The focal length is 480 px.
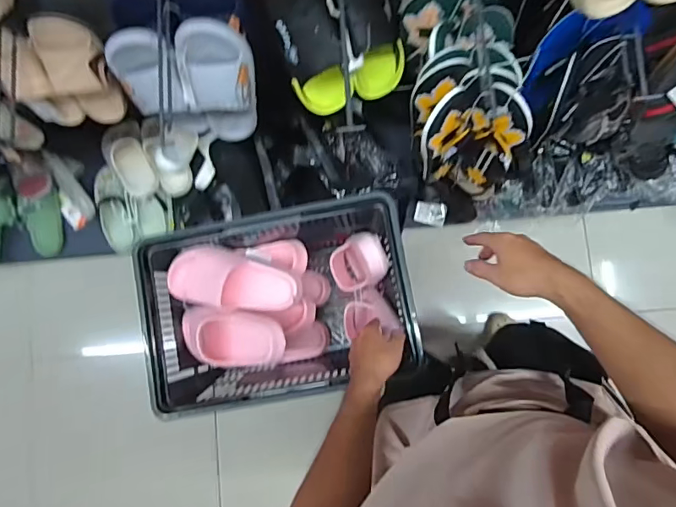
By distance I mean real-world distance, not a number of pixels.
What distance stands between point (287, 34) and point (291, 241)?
385 mm

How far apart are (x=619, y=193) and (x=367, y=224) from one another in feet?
2.883

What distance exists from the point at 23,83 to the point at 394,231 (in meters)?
0.739

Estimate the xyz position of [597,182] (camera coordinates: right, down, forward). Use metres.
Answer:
(0.740, -0.201, 1.354)

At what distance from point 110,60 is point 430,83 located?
558 millimetres

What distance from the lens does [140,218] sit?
1.499m

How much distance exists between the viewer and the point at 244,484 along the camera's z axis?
1.639 m

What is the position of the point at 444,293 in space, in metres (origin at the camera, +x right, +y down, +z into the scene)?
(0.466, 0.176, 2.089)

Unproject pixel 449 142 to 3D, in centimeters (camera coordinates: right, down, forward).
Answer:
(19.0, -18.9, 80.8)

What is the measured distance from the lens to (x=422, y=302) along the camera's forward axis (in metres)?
2.138

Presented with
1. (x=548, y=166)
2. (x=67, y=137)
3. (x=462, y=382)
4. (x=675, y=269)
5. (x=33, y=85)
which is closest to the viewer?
(x=462, y=382)

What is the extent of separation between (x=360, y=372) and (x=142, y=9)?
2.321 feet

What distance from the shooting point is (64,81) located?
94.5 cm

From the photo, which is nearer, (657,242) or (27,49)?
(27,49)

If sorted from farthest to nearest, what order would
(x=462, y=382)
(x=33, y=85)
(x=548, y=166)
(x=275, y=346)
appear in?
(x=548, y=166)
(x=33, y=85)
(x=275, y=346)
(x=462, y=382)

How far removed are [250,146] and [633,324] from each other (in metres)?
1.029

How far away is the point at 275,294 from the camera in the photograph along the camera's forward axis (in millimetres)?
880

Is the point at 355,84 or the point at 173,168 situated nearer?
the point at 355,84

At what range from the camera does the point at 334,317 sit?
1104 millimetres

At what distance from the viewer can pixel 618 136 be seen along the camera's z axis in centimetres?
125.4

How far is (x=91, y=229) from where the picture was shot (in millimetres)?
1629

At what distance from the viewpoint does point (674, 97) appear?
2.826ft

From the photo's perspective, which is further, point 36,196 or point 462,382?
point 36,196
